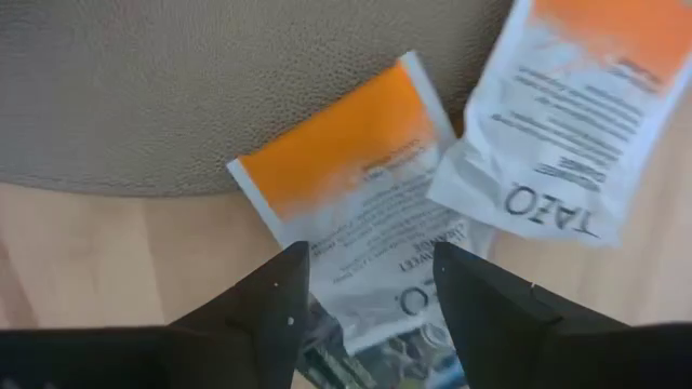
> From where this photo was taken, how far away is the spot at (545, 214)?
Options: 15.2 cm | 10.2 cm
10.2 cm
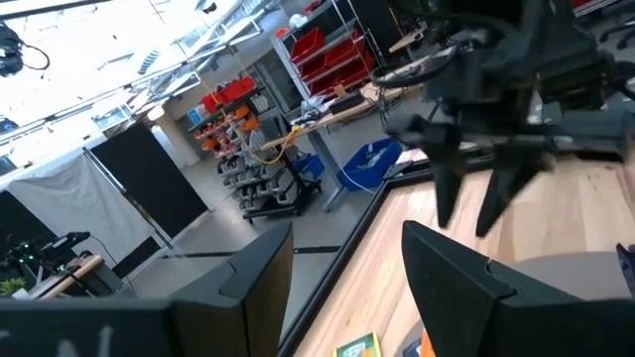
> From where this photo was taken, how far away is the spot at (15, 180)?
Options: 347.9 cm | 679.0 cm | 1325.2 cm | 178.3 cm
347.9 cm
